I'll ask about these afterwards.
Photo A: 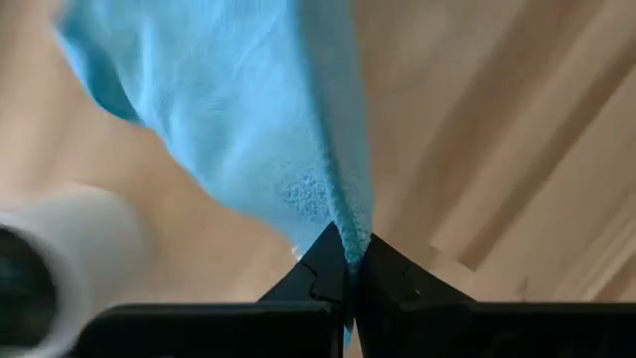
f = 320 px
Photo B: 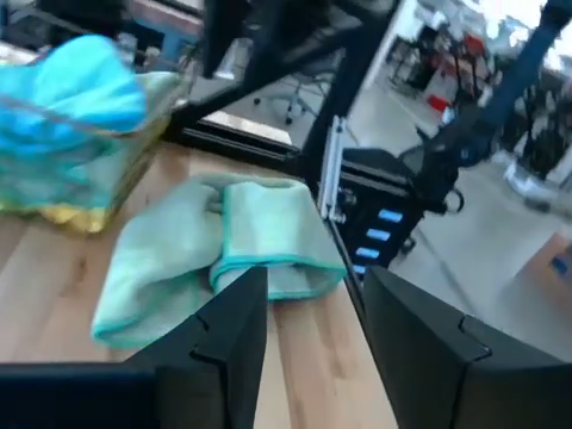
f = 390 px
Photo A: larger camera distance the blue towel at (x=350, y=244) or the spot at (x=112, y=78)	The spot at (x=112, y=78).
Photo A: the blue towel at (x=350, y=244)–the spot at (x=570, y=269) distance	24.7 centimeters.
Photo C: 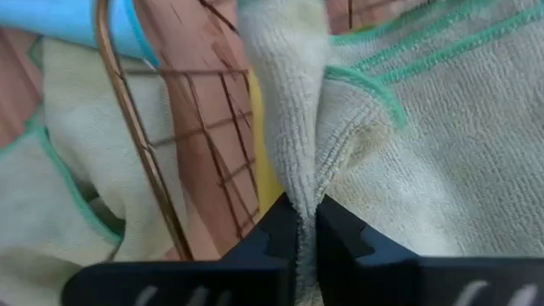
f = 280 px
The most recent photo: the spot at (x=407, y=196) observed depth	13.6 centimeters.
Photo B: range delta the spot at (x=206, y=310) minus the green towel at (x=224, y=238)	-26.6 centimeters.
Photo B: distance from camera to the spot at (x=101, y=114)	29.0 centimeters.
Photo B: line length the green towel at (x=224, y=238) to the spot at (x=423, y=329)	28.3 centimeters.
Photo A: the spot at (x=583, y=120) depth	22.4 centimeters.
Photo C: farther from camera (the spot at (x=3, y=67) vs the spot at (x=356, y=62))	The spot at (x=3, y=67).
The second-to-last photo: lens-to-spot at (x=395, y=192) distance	65.9 centimeters.
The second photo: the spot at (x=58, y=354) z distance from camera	25.4 centimeters.
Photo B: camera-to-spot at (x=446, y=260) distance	249.7 centimeters.
